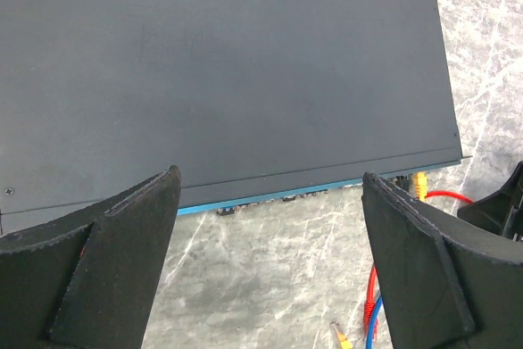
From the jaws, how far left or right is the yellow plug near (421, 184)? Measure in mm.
About 162 millimetres right, I think.
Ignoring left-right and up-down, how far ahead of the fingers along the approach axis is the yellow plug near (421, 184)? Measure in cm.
13.3 centimetres from the fingertips.
